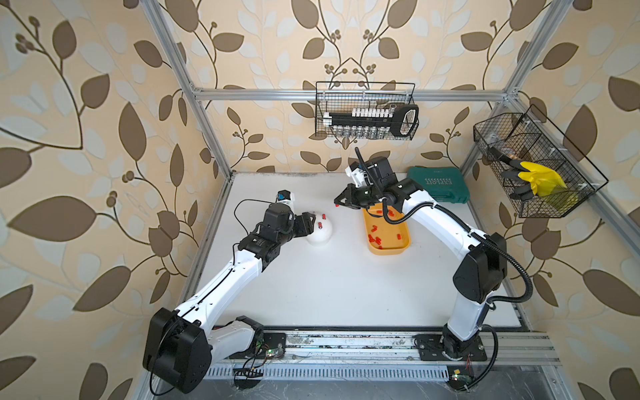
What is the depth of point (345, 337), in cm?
77.4
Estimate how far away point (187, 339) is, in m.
0.391
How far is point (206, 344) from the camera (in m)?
0.417
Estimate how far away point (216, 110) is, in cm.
101.2
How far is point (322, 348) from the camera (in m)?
0.764
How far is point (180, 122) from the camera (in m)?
0.909
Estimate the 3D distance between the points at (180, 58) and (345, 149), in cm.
71.2
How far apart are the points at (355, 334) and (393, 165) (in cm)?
78.6
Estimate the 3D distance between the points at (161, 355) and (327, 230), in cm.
59.3
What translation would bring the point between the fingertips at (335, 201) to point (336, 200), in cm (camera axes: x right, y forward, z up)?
0.4, -1.3, 0.5
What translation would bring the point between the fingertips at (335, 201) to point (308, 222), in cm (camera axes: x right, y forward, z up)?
-8.3, -8.3, -6.1
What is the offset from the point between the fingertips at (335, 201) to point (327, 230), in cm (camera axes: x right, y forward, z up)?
-2.5, 10.3, -10.9
